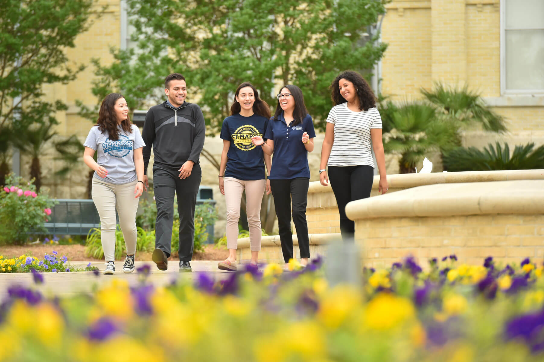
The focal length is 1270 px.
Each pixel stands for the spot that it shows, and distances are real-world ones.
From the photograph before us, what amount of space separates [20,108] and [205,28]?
656 centimetres

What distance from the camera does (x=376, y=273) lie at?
7166mm

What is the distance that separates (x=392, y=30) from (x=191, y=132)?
72.0 ft

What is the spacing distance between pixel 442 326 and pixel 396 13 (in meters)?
31.5

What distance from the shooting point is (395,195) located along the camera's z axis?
11.1 metres

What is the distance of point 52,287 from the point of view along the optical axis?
962 cm

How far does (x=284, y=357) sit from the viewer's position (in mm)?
3005

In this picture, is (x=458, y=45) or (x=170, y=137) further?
(x=458, y=45)

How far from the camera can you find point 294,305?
4453 mm

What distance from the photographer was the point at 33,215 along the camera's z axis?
2568cm

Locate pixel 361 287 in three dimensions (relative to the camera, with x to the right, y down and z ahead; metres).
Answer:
(0.41, 0.48, 5.77)

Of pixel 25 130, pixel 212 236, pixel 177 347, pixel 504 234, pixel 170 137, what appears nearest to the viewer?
pixel 177 347

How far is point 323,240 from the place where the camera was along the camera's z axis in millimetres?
15176

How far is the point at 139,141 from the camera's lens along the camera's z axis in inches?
526

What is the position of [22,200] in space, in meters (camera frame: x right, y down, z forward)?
(-5.09, 0.39, 25.97)

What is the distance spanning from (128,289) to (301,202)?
694cm

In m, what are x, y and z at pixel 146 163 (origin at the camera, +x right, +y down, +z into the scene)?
(-1.38, -0.20, 14.02)

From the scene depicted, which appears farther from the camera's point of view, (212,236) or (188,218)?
(212,236)

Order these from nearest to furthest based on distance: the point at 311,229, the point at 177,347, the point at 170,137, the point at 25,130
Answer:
the point at 177,347, the point at 170,137, the point at 311,229, the point at 25,130

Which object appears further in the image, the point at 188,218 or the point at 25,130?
the point at 25,130

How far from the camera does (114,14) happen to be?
36.0 metres

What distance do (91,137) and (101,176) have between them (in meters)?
0.49

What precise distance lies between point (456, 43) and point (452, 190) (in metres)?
23.4
